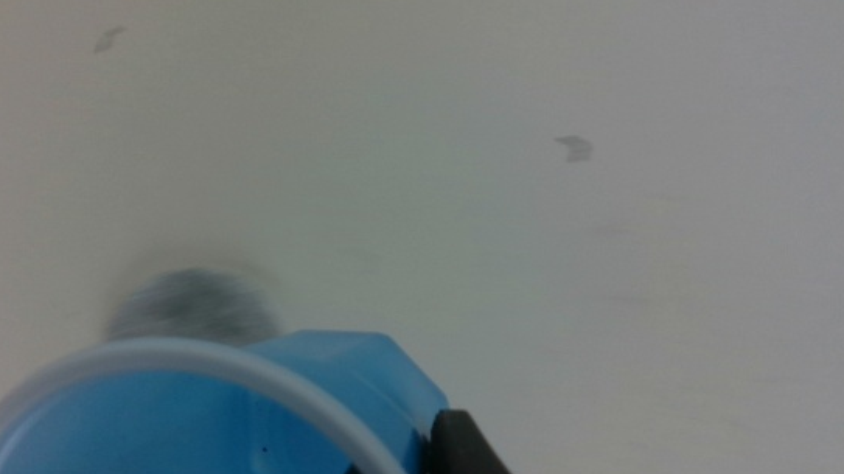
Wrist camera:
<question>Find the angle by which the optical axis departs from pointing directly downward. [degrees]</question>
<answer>10°</answer>
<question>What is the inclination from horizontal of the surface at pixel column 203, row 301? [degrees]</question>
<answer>2°</answer>
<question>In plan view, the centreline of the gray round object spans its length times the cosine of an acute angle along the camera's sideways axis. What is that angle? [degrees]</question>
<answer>3°</answer>
